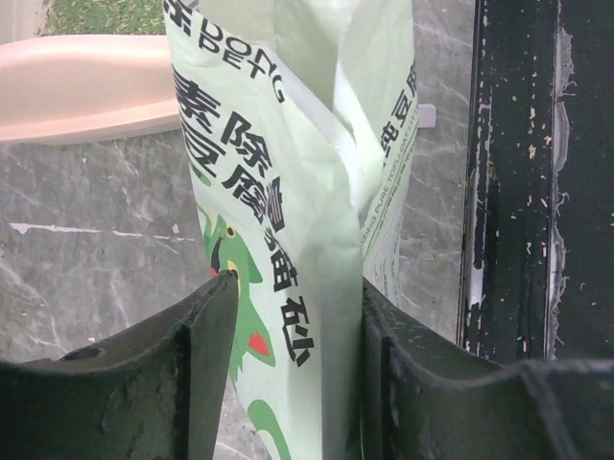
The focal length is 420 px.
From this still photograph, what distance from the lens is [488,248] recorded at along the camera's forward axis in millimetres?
340

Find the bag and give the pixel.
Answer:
(293, 241)

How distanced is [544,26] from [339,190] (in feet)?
1.165

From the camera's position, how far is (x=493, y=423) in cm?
4.2

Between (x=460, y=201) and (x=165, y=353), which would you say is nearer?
(x=165, y=353)

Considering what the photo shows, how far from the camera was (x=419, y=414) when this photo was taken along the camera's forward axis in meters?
0.058

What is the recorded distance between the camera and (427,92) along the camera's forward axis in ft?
1.197

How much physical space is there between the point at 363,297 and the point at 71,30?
45.6 cm

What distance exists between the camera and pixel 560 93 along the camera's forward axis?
34.4 cm

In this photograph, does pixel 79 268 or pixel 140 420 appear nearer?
pixel 140 420

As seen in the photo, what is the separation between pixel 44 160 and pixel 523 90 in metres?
0.456

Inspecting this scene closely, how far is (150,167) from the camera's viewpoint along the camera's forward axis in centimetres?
39.6

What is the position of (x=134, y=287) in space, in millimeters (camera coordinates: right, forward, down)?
(-159, 382, 54)

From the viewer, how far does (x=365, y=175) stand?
0.117 meters

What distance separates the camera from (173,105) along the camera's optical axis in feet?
1.022

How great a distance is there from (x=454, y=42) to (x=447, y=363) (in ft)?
1.207

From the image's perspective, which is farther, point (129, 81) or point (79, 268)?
point (79, 268)

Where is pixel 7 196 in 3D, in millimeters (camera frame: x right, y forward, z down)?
(-302, 415, -33)
